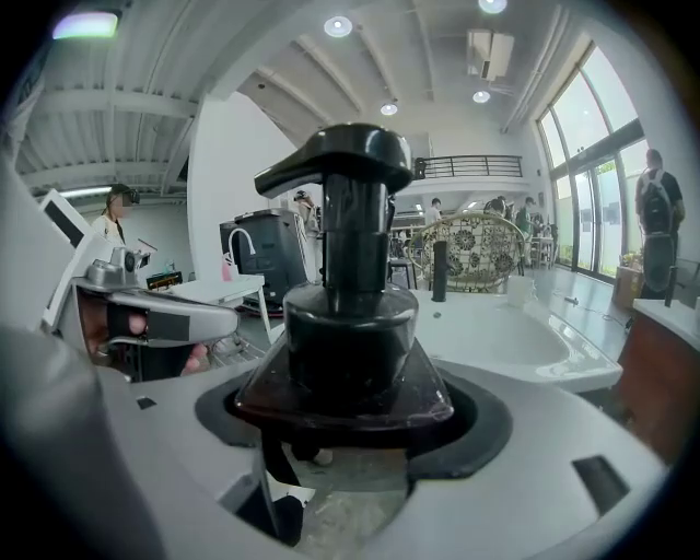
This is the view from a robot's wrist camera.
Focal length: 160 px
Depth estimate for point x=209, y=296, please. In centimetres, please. Approx. 68 cm.
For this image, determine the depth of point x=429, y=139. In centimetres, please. Approx. 422 cm.
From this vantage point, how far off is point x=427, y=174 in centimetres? Approx. 486 cm.
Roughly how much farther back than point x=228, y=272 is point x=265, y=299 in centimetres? Approx. 44 cm.
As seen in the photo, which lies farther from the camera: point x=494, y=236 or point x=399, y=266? Point x=399, y=266.
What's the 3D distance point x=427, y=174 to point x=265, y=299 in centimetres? Approx. 615 cm.
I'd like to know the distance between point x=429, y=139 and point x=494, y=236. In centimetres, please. Approx. 620 cm.
